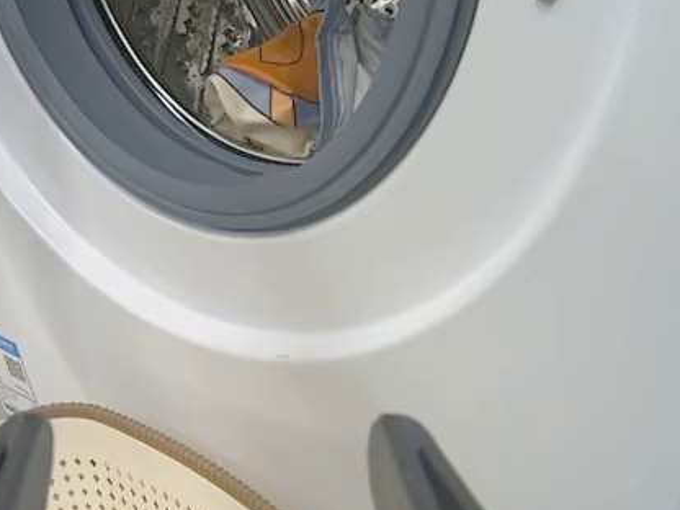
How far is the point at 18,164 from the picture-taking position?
520mm

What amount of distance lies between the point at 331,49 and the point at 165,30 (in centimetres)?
11.5

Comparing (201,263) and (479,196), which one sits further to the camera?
(201,263)

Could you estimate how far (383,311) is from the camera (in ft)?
1.343

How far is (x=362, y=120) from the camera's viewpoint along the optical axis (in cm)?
36.7

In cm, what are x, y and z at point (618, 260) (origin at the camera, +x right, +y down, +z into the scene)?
(9.9, 0.2, 31.7)

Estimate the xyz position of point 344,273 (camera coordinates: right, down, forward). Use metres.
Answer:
(0.001, 0.009, 0.418)

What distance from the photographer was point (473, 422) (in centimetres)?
39.2

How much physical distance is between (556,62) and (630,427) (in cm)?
14.8

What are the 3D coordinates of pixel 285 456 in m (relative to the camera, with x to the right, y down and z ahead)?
(-0.033, 0.122, 0.486)

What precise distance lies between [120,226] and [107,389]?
14.3 centimetres

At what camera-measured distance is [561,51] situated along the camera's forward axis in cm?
30.9

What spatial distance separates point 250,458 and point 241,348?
0.283 feet

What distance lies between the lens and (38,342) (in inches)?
23.63

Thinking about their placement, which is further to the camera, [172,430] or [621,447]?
[172,430]

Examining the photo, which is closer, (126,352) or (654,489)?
(654,489)

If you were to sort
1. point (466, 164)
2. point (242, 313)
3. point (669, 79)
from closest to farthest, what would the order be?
point (669, 79)
point (466, 164)
point (242, 313)

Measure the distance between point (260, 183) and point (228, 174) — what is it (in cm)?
4.2

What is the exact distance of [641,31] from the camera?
280 millimetres

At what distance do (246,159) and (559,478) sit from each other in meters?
0.245

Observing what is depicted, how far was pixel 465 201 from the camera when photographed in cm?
35.9

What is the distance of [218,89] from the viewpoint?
1.673 feet

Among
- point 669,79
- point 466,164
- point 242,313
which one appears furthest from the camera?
point 242,313
